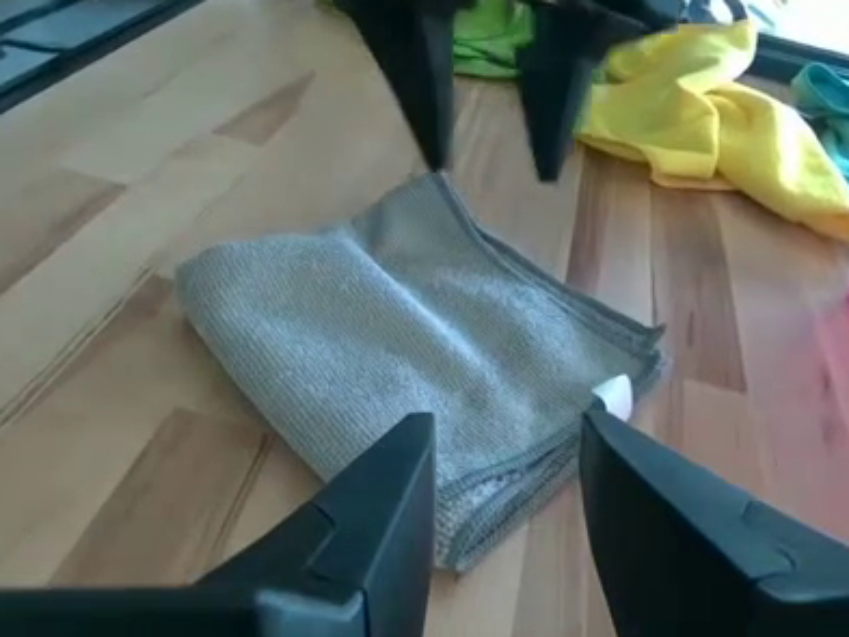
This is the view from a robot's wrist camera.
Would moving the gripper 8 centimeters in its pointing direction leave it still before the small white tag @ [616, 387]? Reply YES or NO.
YES
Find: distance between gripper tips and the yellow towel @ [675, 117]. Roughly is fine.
0.41 meters
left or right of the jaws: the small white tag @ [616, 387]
right
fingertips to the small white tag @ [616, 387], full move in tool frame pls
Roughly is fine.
0.06 meters to the right / 0.06 meters down / 0.15 meters forward
